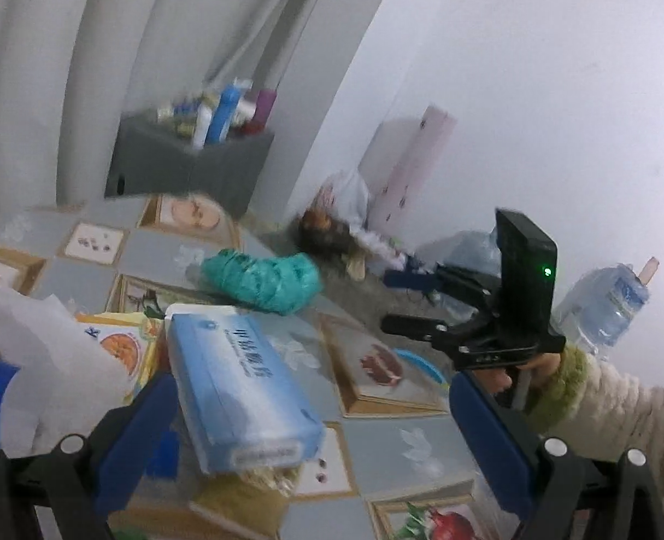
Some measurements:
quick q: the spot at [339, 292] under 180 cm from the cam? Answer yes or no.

yes

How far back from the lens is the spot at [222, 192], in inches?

42.5 in

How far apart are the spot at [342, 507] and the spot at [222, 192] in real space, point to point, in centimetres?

105.1 cm

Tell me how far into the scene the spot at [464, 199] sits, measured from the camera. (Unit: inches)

63.6 in

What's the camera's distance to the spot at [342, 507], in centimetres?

19.8 cm

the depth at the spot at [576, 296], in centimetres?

148.8 cm

